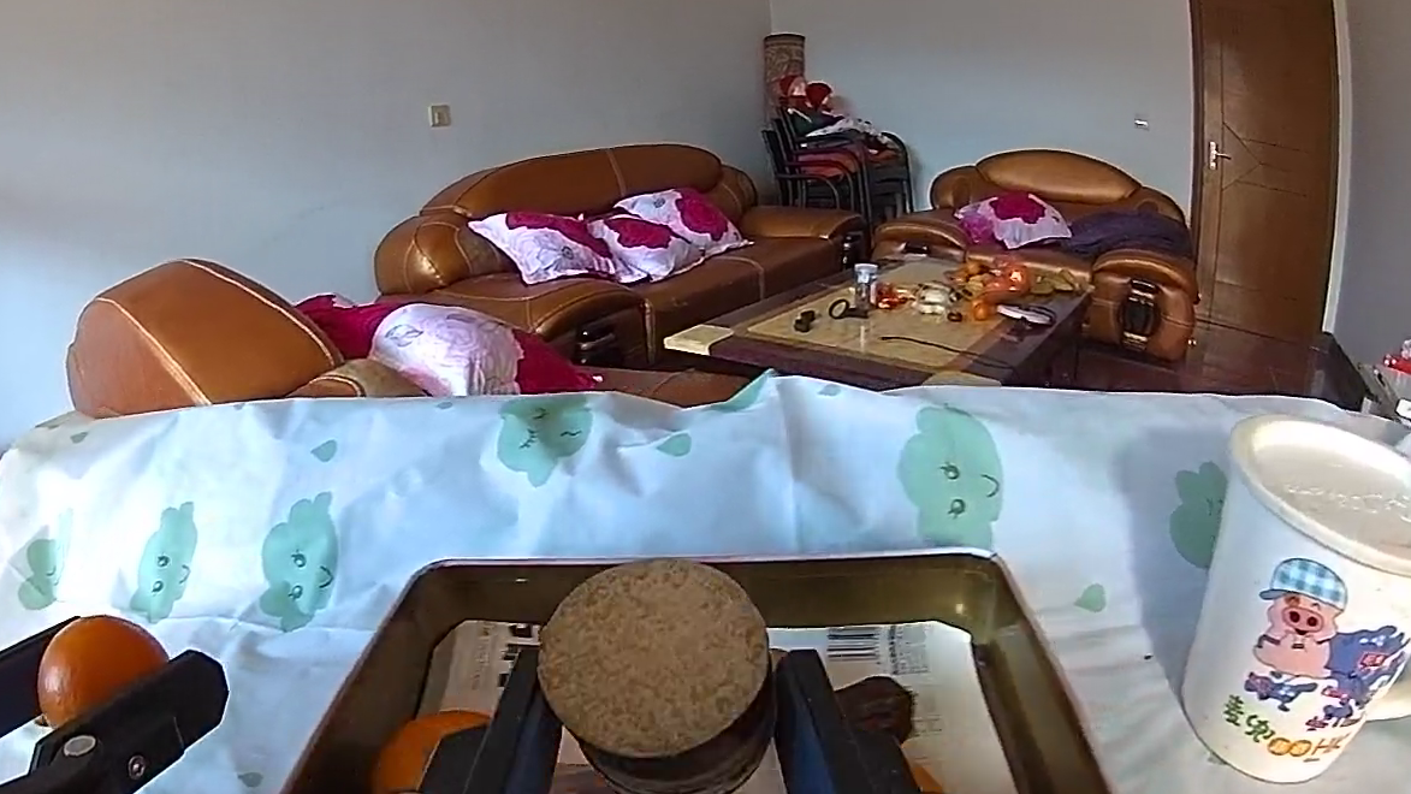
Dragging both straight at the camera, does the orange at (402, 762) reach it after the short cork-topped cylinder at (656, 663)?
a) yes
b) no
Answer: a
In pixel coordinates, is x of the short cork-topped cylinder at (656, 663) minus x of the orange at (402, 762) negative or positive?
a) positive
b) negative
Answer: a
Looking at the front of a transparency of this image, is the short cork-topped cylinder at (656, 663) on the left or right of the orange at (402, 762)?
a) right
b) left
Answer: a
